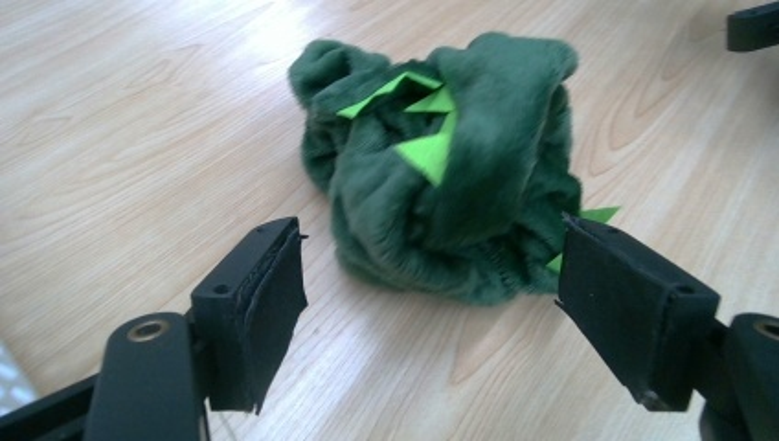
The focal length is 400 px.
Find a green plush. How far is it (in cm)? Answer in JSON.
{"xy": [447, 223], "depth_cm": 15.2}
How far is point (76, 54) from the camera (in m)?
0.28
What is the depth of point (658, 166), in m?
0.25
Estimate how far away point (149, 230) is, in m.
0.22
